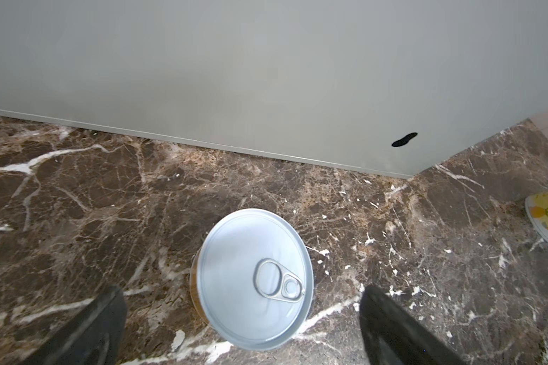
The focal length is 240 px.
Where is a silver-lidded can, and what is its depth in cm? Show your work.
Pixel: (252, 279)
Opposite edges: (202, 244), (307, 314)
Apparent size = sqrt((307 - 202)^2 + (314 - 244)^2) = 126 px
Actual size ≈ 7.6 cm
Depth = focal length * actual size / apparent size = 240 * 7.6 / 126 = 14.5 cm
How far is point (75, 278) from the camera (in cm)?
17.2
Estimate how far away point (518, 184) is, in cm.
36.0
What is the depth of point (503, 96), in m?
0.18
